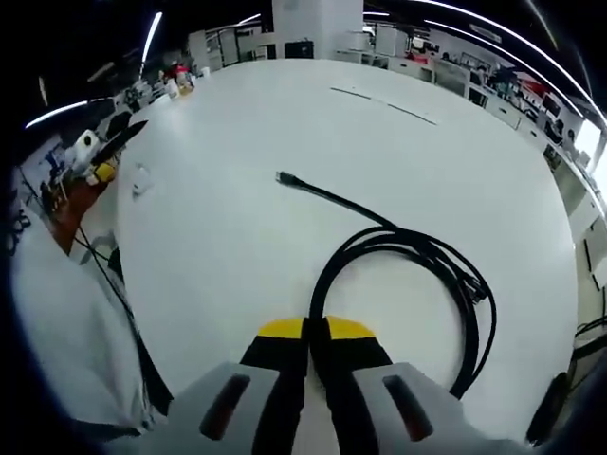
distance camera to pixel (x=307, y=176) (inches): 9.0
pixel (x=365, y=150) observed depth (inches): 10.2
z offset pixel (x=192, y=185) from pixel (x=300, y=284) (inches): 3.2
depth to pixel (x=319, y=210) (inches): 7.8
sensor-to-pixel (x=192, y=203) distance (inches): 8.4
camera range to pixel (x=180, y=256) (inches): 6.8
